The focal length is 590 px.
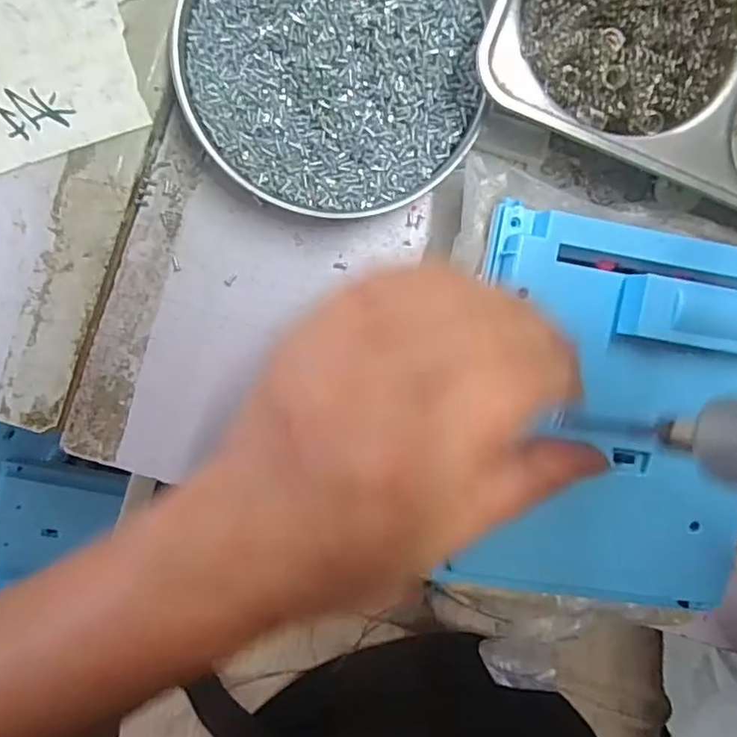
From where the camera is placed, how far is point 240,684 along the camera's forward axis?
371mm

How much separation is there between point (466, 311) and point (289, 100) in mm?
155

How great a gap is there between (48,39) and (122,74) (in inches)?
1.35

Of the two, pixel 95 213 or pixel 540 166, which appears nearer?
pixel 95 213

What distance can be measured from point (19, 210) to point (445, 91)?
0.199 meters

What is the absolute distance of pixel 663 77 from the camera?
0.251 metres

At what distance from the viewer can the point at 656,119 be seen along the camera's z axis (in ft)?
0.830

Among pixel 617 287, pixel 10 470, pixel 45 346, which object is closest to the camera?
pixel 617 287

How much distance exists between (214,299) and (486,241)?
0.128 m

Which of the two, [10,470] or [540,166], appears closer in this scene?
[540,166]

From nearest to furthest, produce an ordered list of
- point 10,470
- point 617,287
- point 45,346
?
point 617,287
point 45,346
point 10,470

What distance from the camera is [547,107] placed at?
0.243m

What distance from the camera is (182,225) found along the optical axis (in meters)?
0.273

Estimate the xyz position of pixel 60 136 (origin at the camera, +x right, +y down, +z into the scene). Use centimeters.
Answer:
(-13.7, -10.3, 25.3)

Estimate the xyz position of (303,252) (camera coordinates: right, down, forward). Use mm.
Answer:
(-31, -56, 281)

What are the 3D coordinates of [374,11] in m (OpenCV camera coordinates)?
(0.003, -0.160, 0.256)

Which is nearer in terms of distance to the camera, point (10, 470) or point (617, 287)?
point (617, 287)

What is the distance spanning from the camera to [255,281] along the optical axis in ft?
0.920

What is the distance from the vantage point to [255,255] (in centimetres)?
27.9

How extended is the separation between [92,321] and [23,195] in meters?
0.063

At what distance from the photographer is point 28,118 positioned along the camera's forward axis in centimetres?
25.0

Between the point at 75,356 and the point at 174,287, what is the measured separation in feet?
0.176

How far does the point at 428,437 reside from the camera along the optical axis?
0.468 feet
